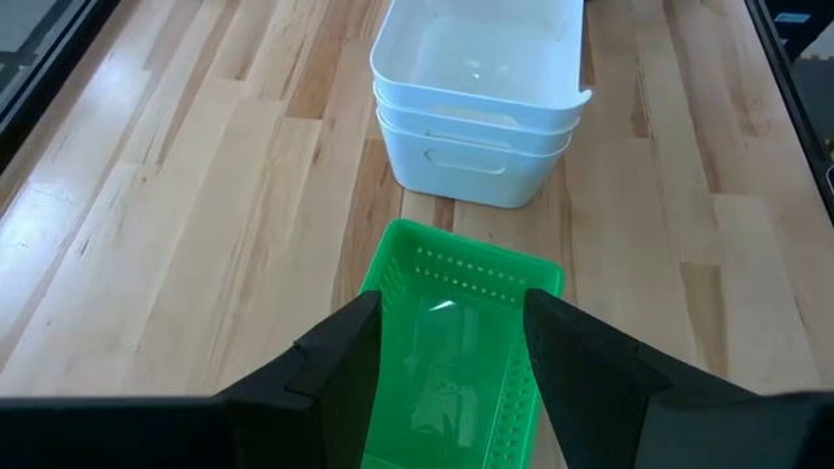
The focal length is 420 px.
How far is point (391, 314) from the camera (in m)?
0.303
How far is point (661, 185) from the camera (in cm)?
36.4
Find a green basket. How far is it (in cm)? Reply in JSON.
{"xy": [456, 404], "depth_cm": 28.1}
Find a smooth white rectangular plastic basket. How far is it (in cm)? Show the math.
Position in the image: (537, 143)
Edge pixels: (378, 105), (562, 146)
Apparent size = sqrt((562 - 378)^2 + (146 - 105)^2) = 189 px
True size: about 12.2 cm
Depth = focal length * true size / apparent size = 420 * 12.2 / 189 = 27.1 cm
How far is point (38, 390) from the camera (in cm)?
29.0
